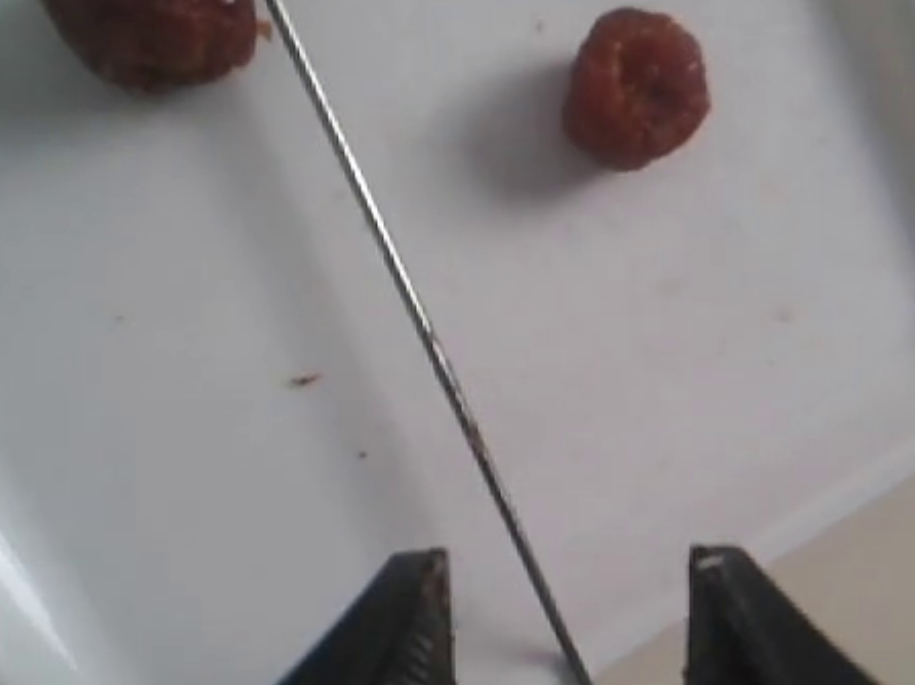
In this image, the skewer sits on the gripper's left.
Pointing the fingers straight at the white tray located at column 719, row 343 calls for a shift of 2.8 cm to the right and 0.8 cm up.
Aligning the fingers with the skewer, as seen in the wrist camera, takes a vertical move of 0.9 cm up.
